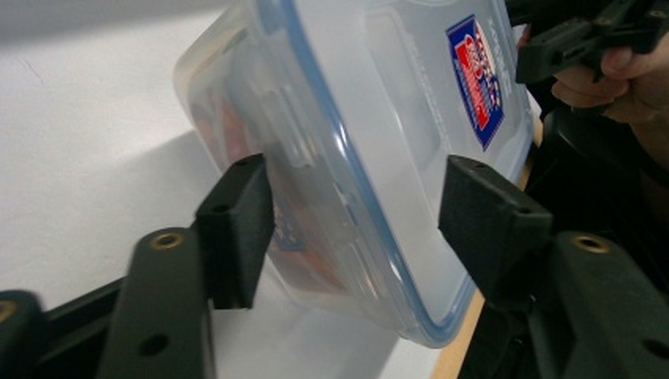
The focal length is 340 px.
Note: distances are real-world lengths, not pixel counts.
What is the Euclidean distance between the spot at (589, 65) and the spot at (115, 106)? It comes to 11.4 inches.
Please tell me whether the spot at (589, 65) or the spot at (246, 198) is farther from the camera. I think the spot at (589, 65).
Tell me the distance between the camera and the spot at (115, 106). Somewhere near 5.6 inches.
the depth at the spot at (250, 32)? The spot at (250, 32) sits about 3.3 inches away.
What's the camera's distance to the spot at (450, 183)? About 4.1 inches.
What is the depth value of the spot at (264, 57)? The camera is 3.4 inches from the spot at (264, 57).
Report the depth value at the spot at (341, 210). 3.7 inches.
